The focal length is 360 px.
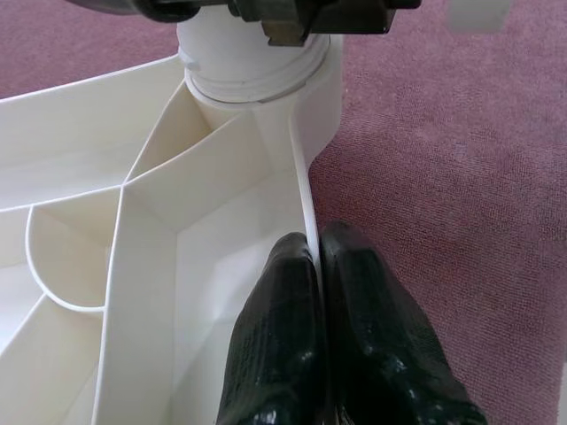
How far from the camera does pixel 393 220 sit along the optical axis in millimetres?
168

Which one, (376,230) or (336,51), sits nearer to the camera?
(336,51)

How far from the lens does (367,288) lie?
0.064 meters

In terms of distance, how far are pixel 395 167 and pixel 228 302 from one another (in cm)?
10.8

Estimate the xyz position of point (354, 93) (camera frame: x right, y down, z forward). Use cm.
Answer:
(4.1, -7.1, 21.5)

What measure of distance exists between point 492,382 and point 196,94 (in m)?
0.148

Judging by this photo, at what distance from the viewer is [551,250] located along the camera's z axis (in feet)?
0.480

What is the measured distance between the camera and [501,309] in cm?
13.9

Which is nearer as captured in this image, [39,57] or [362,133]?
[362,133]

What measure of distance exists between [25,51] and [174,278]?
1.097ft

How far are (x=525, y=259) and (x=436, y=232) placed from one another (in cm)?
3.6

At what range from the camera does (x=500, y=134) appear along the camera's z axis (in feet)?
0.591

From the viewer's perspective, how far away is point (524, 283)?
14.2 cm

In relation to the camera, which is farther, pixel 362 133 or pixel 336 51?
pixel 362 133

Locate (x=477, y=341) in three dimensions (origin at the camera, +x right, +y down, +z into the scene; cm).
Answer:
(7.2, 4.9, 13.5)

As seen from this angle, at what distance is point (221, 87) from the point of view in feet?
0.388

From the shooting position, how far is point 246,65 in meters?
0.107

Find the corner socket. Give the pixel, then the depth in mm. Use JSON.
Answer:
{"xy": [256, 61], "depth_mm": 107}
